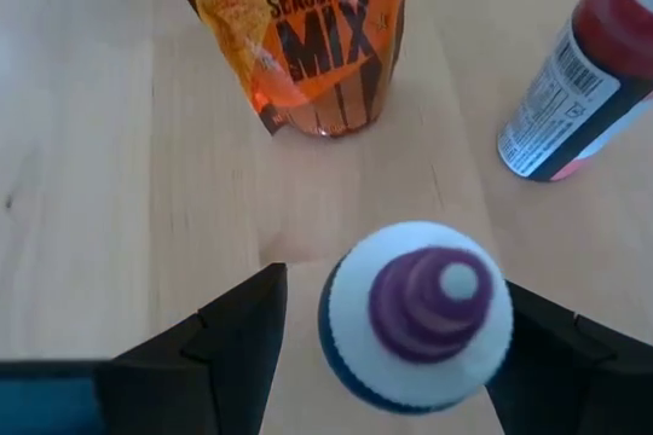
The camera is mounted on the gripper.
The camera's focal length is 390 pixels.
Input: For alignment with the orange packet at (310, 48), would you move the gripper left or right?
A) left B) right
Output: A
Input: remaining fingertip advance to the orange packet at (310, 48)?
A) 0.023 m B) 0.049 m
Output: B
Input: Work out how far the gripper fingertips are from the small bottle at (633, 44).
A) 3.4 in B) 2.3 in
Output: A
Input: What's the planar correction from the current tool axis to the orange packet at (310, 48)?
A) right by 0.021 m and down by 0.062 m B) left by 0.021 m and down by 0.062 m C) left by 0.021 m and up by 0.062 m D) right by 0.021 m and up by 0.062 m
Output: C
